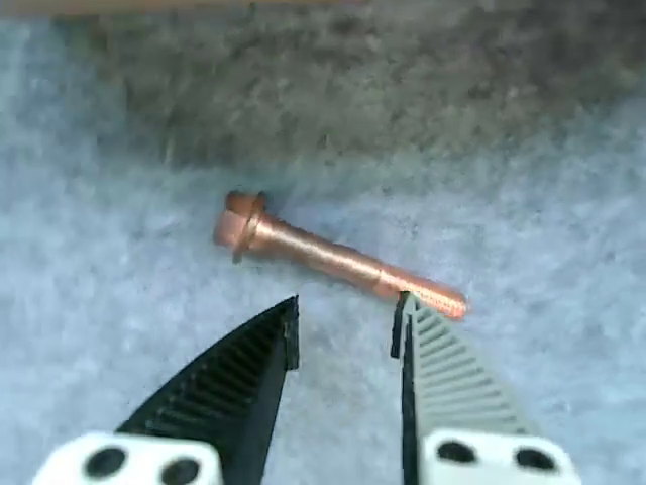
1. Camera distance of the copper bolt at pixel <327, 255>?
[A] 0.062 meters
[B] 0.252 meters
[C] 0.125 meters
C
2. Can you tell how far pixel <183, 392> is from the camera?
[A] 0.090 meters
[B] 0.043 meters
A
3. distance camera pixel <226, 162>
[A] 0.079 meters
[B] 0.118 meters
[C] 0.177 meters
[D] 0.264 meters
B
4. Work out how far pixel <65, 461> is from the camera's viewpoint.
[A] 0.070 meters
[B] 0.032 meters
A
